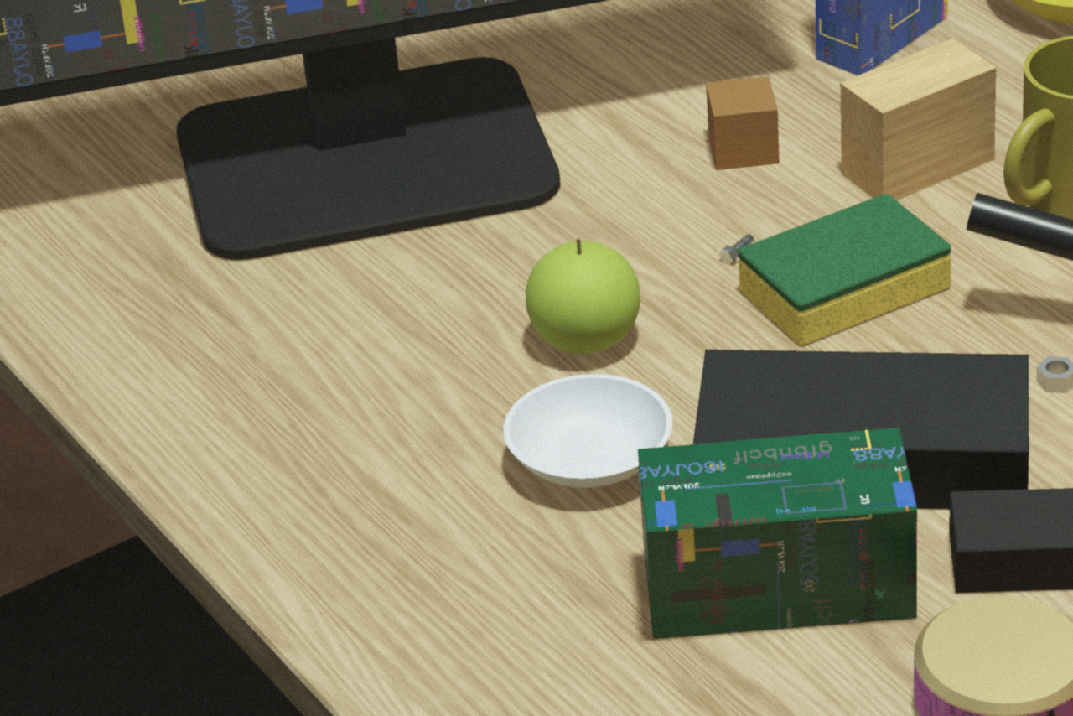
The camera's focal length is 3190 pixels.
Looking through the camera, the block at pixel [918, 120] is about 1.88 m away.
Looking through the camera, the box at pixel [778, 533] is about 1.56 m away.
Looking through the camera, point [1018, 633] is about 1.54 m away.
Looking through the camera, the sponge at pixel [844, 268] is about 1.80 m away.
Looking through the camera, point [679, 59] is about 2.05 m away.
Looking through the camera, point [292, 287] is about 1.87 m away.
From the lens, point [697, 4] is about 2.10 m away.
